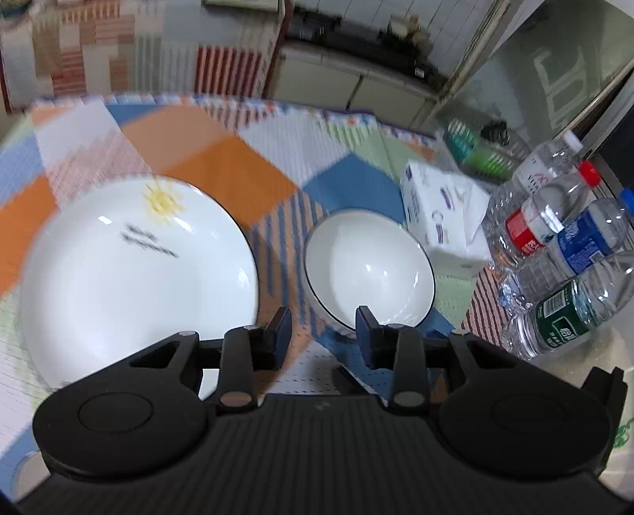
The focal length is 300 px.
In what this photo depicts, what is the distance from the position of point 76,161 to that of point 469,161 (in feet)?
1.733

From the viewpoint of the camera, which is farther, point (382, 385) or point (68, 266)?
point (382, 385)

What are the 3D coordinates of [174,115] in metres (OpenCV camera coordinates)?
(-0.207, -0.185, 0.355)

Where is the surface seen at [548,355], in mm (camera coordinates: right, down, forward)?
(273, 132, 257)

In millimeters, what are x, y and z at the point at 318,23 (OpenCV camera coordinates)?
(-9, -917, 972)

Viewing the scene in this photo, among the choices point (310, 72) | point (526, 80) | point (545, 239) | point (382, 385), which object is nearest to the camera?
point (382, 385)

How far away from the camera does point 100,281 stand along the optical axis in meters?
0.193

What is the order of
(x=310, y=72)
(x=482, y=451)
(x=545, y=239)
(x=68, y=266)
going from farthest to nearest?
(x=310, y=72) → (x=545, y=239) → (x=68, y=266) → (x=482, y=451)

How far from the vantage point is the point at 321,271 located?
25.3 centimetres

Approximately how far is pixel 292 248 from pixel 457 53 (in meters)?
1.340

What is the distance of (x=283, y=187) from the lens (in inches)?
13.31

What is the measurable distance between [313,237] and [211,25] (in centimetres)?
102.3

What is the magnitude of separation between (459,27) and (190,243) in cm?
150.0

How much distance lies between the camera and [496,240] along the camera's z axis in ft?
1.178

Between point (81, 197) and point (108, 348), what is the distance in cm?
13.1

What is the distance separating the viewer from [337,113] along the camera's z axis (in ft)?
1.535

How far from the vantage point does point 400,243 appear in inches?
10.76

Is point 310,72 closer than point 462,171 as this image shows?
No

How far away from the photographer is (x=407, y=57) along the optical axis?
1.057 meters

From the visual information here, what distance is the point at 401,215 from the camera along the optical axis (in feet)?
1.215

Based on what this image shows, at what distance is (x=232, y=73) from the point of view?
38.45 inches

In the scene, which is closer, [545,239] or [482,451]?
[482,451]

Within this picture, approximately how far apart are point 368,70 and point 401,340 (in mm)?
1224
